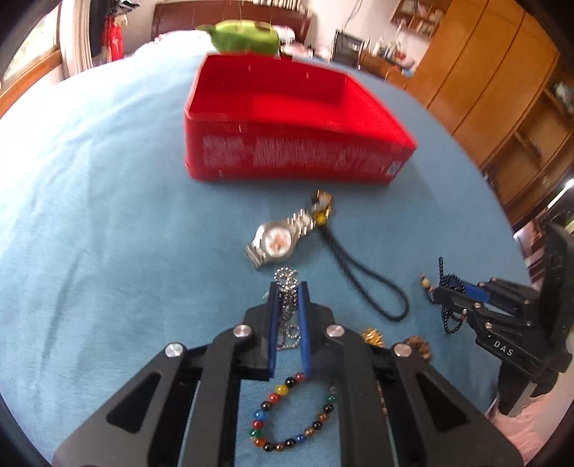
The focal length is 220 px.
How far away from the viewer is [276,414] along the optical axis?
0.381 ft

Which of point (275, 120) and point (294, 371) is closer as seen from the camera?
point (294, 371)

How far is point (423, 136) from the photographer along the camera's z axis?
16.93 inches

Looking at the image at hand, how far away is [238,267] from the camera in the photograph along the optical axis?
0.16 m

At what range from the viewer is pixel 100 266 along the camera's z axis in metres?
0.13

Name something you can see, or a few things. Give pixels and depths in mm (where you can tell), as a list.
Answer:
- gold charm (362, 280): 187 mm
- open red tin (294, 151): 191 mm
- silver watch (276, 243): 172 mm
- multicoloured bead bracelet (292, 413)
- silver ball chain (287, 305)

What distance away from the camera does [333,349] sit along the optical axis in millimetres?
70

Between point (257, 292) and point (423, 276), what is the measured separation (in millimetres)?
176

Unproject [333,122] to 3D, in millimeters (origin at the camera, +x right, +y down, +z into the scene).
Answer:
(74, -184, 318)

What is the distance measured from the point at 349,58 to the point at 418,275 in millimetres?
2423

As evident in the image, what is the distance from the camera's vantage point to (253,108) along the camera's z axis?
0.928 ft

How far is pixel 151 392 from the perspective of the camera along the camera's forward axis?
0.151 feet

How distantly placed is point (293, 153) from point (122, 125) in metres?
0.24

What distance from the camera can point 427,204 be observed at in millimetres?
278

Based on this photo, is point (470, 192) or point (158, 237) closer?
point (158, 237)

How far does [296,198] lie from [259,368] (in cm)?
17.0

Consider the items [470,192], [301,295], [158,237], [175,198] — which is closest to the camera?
[301,295]

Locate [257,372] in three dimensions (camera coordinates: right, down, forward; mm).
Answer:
(-10, 46, 64)
